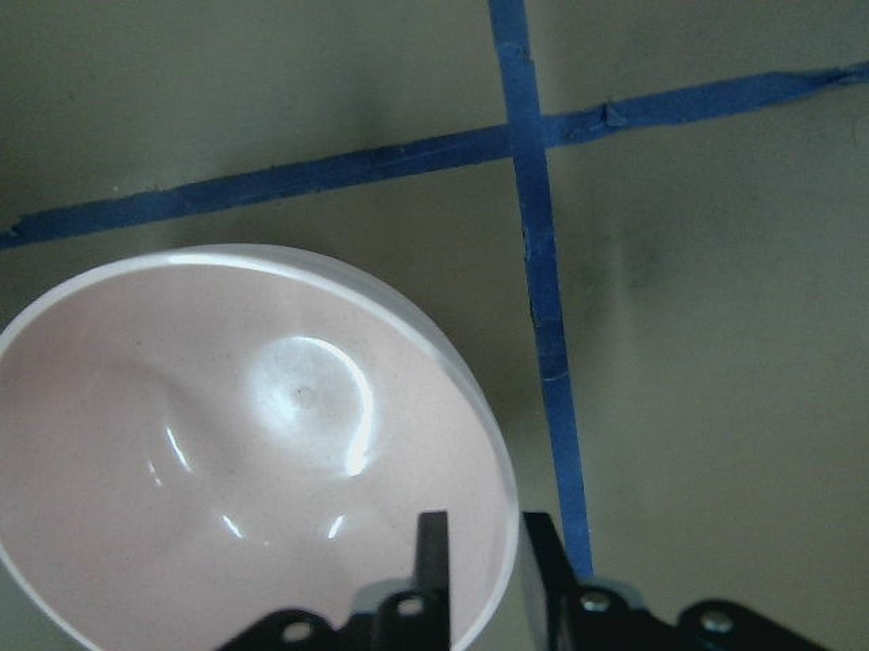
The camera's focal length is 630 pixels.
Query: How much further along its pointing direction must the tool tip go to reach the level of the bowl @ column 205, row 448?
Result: 5.7 centimetres
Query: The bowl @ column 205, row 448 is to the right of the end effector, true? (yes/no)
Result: no
